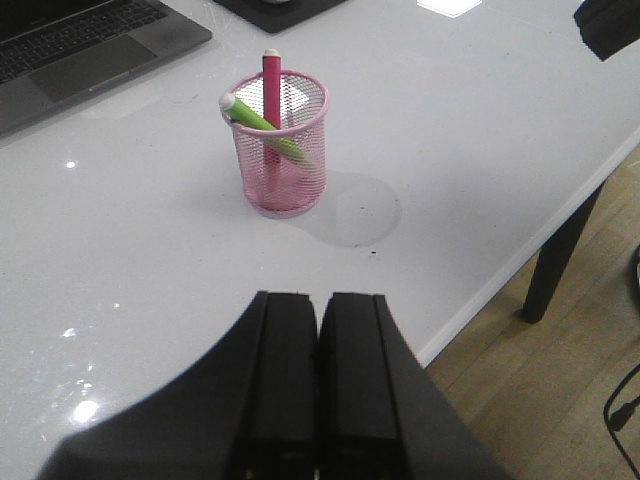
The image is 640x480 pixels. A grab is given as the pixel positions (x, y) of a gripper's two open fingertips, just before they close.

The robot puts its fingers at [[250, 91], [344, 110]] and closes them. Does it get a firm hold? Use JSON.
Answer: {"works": true}

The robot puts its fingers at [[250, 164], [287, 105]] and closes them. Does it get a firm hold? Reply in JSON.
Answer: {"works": true}

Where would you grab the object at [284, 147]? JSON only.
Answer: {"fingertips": [[255, 87], [338, 117]]}

